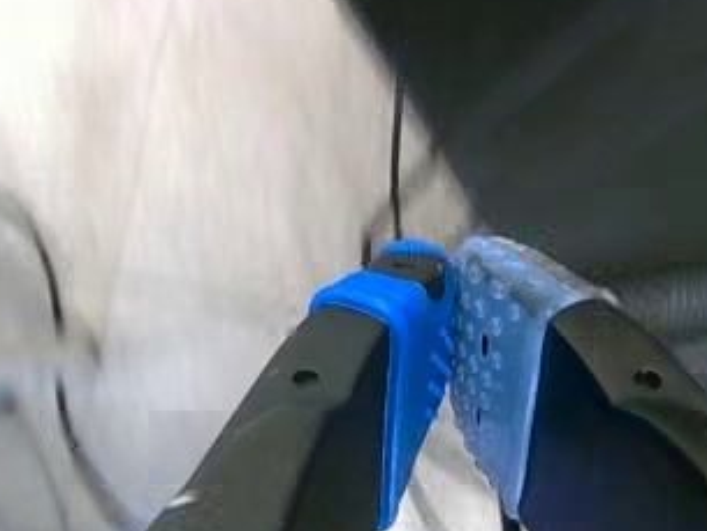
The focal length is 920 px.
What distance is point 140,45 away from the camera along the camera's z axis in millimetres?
884

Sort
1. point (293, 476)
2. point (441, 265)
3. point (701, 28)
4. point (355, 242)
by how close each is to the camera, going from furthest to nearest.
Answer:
point (355, 242), point (701, 28), point (441, 265), point (293, 476)

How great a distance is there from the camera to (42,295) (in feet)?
2.94

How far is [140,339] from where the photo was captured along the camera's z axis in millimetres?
884

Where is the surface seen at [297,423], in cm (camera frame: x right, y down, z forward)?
(-0.5, 1.4, 8.2)

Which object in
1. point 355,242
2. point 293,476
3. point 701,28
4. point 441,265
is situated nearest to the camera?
point 293,476

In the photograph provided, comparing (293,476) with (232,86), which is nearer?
(293,476)

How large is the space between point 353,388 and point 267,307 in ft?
2.58

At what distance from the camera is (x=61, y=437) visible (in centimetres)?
89.5

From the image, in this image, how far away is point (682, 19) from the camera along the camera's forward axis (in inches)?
12.71

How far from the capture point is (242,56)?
0.87m

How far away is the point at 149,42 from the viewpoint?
882 mm

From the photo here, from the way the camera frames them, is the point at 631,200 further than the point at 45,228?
No

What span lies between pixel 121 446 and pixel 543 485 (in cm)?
83.6

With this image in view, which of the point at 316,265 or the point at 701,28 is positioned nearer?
the point at 701,28

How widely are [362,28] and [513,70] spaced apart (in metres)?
0.06

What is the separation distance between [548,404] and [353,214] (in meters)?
0.76

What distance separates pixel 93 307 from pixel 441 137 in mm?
628

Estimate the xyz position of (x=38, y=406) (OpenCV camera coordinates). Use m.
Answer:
(-0.306, 0.137, 0.898)

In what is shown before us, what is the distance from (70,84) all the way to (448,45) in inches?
25.42

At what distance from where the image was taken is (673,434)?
0.08 m

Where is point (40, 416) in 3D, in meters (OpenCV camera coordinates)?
(-0.304, 0.146, 0.897)

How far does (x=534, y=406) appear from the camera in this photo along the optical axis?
101 millimetres
